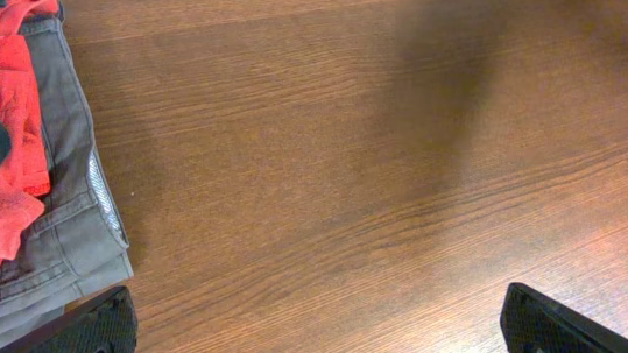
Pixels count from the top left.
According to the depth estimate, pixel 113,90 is 34.2 cm from the camera.
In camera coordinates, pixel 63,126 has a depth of 29.3 cm.
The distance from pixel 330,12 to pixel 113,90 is 24.0 cm.
